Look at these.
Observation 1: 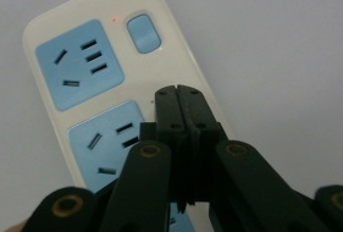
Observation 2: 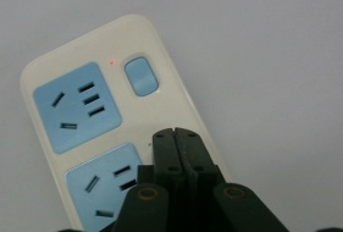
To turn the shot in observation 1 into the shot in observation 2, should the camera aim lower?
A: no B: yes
A
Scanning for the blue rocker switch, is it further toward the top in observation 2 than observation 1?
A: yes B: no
B
